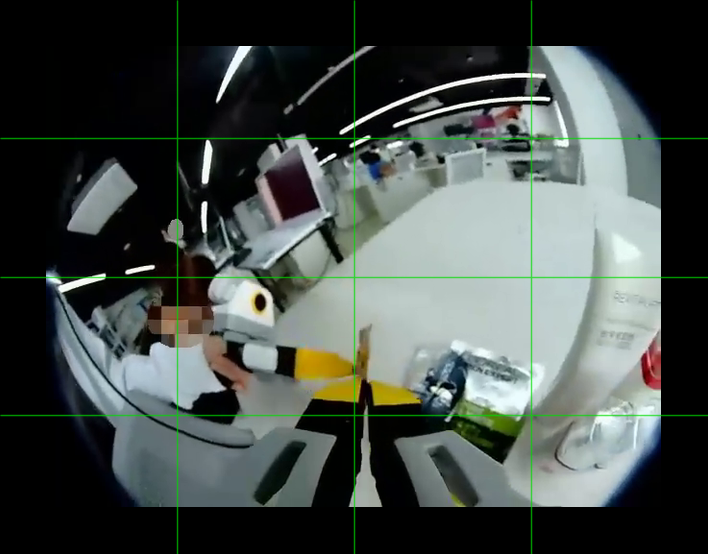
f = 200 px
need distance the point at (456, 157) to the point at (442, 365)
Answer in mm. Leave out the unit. 1657
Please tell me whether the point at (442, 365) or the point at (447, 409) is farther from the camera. point at (442, 365)
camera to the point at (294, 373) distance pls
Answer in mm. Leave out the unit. 154
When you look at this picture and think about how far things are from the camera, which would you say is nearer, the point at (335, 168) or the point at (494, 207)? point at (494, 207)
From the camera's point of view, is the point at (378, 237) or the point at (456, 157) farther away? point at (456, 157)
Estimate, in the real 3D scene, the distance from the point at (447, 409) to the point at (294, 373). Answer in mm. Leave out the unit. 149
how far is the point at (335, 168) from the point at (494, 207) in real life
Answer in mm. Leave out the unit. 4018
